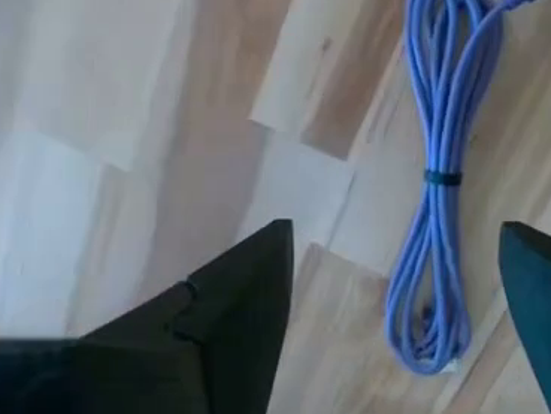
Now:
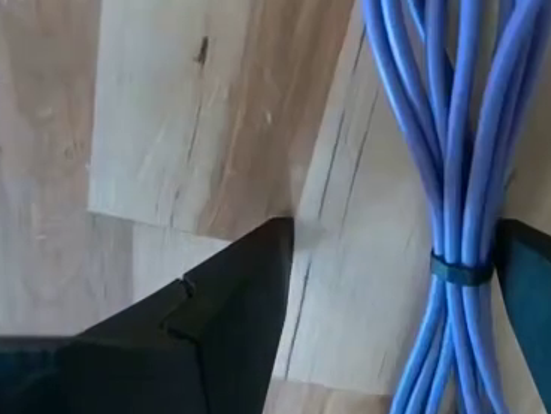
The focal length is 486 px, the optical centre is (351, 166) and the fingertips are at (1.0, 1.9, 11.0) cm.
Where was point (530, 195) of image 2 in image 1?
[482, 156]
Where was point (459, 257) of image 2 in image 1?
[437, 167]
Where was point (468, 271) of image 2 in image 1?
[441, 176]
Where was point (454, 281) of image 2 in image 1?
[434, 182]
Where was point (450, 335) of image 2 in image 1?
[426, 222]
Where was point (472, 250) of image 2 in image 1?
[445, 163]
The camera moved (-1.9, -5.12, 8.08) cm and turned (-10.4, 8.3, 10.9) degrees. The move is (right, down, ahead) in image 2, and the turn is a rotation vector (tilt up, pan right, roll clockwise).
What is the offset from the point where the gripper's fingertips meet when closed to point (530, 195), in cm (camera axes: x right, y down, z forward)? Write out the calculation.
Match in image 1: (482, 156)
Lens distortion: small
With the camera's turn undone = (482, 156) rotated by (10.4, -8.3, -10.9) degrees = (399, 50)
Shift in y = 50 - 195 = -145 px
Pixels from centre = 50 - 166 = -116 px
Depth = (focal length * move down - pixels from centre * move ahead) / shift = (486 * (-5.12) - (-116) * 8.08) / (-145) = (-2488.32 - (-937.28)) / (-145) = -1551.04 / (-145) = 10.7 cm
Right of the camera = (x - centre x) * depth / focal length = (530 - 351) * 10.7 / 486 = 3.9 cm
Down from the camera = (y - centre y) * depth / focal length = (195 - 166) * 10.7 / 486 = 0.6 cm
Offset = (right, down, depth) - fingertips = (3.9, 0.6, 10.7) - (1.0, 1.9, 11.0) = (2.9, -1.3, -0.3) cm
If I closed now, would that point be between the fingertips? maybe
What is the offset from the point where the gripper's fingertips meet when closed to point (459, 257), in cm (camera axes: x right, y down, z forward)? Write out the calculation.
Match in image 1: (437, 167)
Lens distortion: small
With the camera's turn undone = (437, 167) rotated by (10.4, -8.3, -10.9) degrees = (357, 69)
Shift in y = 69 - 257 = -188 px
Pixels from centre = 69 - 166 = -97 px
Depth = (focal length * move down - pixels from centre * move ahead) / shift = (486 * (-5.12) - (-97) * 8.08) / (-188) = (-2488.32 - (-783.76)) / (-188) = -1704.56 / (-188) = 9.1 cm
Right of the camera = (x - centre x) * depth / focal length = (459 - 351) * 9.1 / 486 = 2.0 cm
Down from the camera = (y - centre y) * depth / focal length = (257 - 166) * 9.1 / 486 = 1.7 cm
Offset = (right, down, depth) - fingertips = (2.0, 1.7, 9.1) - (1.0, 1.9, 11.0) = (1.0, -0.2, -1.9) cm
If I closed now, would that point be between the fingertips? yes
